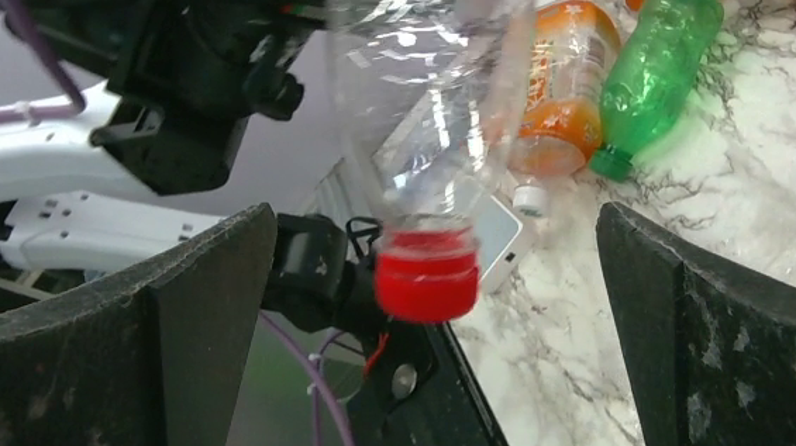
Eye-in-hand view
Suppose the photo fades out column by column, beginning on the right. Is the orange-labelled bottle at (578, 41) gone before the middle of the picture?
yes
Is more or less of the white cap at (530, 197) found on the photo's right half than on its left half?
more
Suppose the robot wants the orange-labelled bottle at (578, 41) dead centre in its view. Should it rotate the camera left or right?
right
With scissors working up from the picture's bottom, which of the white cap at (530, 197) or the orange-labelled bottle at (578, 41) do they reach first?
the white cap
